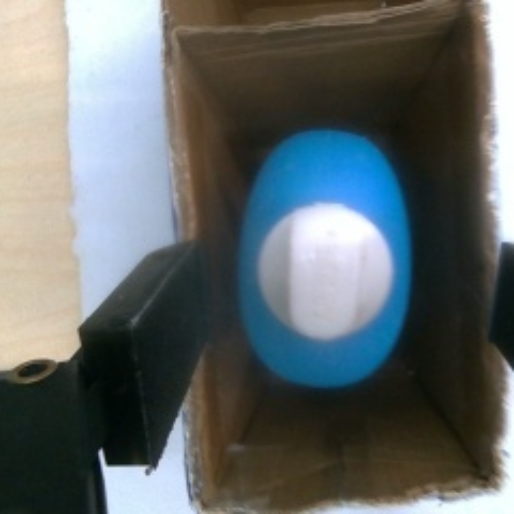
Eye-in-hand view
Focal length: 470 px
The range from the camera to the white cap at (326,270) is 103 mm.
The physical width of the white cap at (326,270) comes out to 30 mm.
